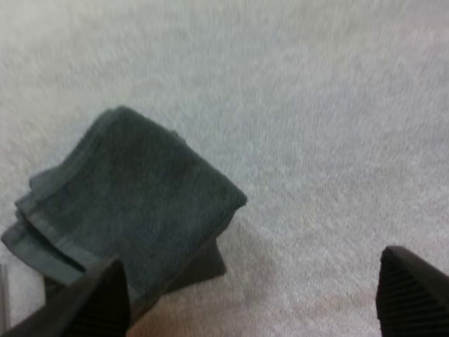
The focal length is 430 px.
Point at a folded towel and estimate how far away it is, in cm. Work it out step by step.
Location: (127, 203)
Edges: (60, 281), (183, 140)
Size in the image = sqrt((183 - 60)**2 + (281 - 140)**2) = 187 px
Actual size ~ 14.8 cm
Distance = focal length * actual size / size in the image = 430 * 14.8 / 187 = 34.0 cm
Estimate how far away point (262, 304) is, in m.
0.360
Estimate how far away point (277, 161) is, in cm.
40.7
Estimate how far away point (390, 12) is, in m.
0.462
